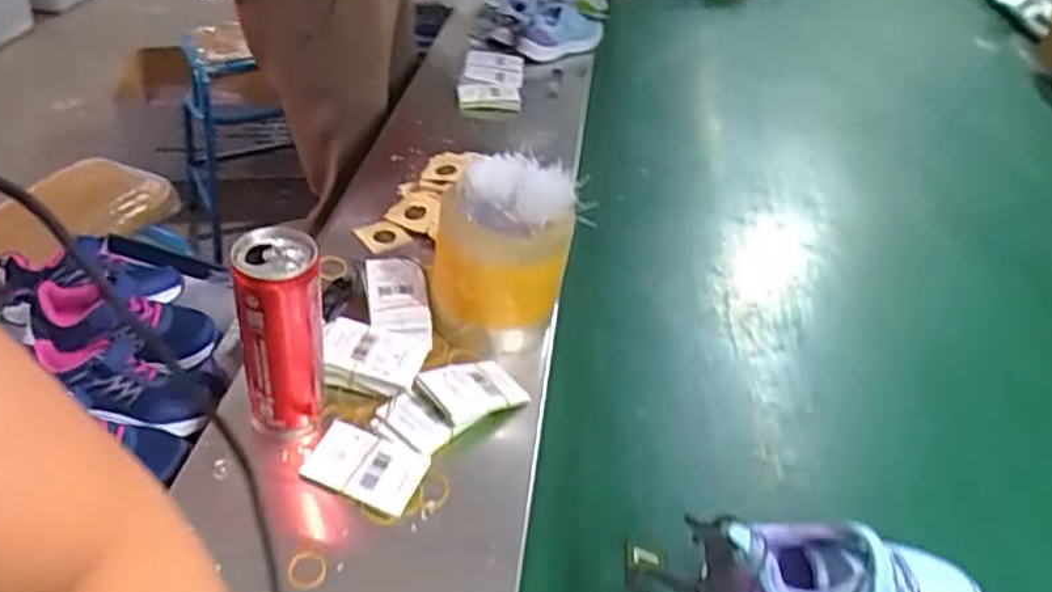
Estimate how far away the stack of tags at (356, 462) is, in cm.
53.1
